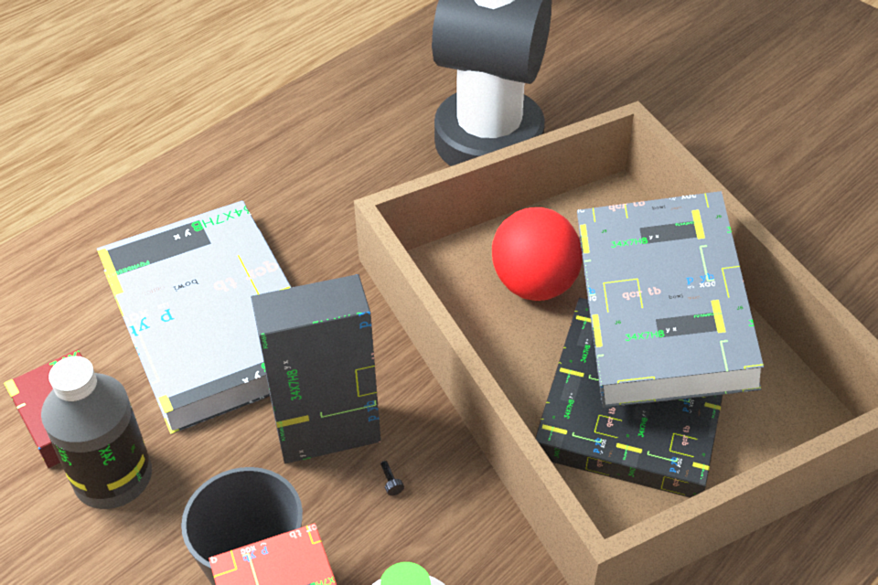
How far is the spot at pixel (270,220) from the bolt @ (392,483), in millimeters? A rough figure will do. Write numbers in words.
three hundred thirty millimetres
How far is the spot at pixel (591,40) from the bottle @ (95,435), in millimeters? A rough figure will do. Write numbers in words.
seven hundred thirty-nine millimetres
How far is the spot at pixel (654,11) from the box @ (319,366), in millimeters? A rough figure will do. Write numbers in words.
seven hundred eight millimetres
